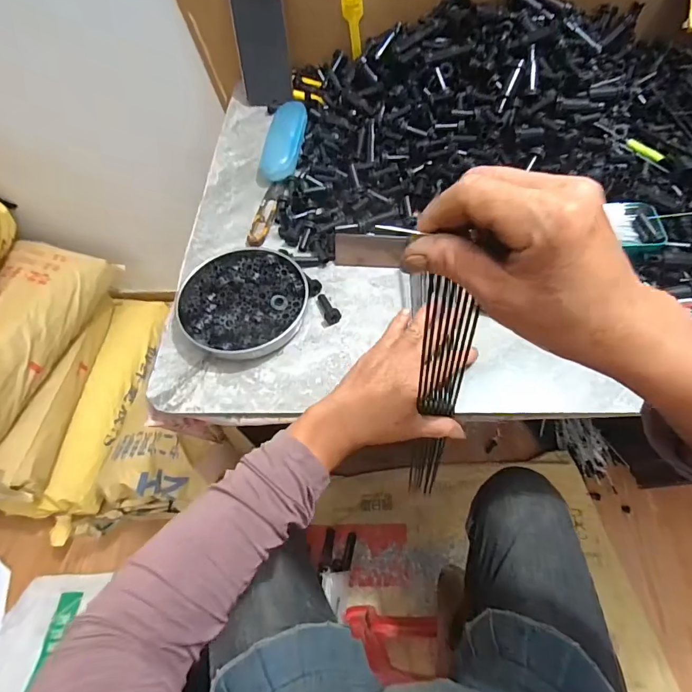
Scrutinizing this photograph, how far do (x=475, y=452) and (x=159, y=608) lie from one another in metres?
1.019

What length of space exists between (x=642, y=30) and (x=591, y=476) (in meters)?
1.000

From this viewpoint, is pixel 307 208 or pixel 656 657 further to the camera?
pixel 656 657

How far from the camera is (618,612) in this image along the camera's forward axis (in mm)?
977

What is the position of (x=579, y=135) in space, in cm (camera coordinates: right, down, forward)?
(29.1, -26.2, 48.3)

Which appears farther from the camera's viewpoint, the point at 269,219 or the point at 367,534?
the point at 367,534

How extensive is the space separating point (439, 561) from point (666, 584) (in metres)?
0.560

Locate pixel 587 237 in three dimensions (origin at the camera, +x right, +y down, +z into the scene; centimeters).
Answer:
(9.9, -4.5, 15.9)

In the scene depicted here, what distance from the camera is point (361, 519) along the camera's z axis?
108.0 centimetres

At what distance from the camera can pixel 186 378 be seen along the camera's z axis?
1.422 ft

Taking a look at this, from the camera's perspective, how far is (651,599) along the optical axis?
95.2 cm

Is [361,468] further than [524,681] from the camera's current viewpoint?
Yes

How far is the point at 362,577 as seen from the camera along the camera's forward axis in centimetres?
102.1

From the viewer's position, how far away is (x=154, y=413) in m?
0.442

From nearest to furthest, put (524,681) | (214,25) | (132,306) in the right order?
(524,681)
(214,25)
(132,306)

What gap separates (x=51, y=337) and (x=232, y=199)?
716mm

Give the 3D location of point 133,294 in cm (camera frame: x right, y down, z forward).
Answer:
(-73.7, -18.1, 142.5)

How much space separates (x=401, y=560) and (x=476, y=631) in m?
0.573

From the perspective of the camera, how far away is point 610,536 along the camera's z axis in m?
1.031

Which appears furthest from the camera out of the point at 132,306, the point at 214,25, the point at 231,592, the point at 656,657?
the point at 132,306

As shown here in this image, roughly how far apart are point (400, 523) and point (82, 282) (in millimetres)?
1034

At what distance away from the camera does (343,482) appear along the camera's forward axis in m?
1.103

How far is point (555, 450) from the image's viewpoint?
1105 mm
